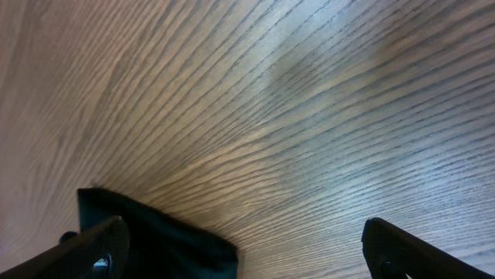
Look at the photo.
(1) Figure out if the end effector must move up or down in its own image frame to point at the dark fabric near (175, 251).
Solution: down
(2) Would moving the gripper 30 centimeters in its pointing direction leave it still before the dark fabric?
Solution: no
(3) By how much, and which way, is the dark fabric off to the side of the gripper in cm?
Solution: 9.0 centimeters to the left
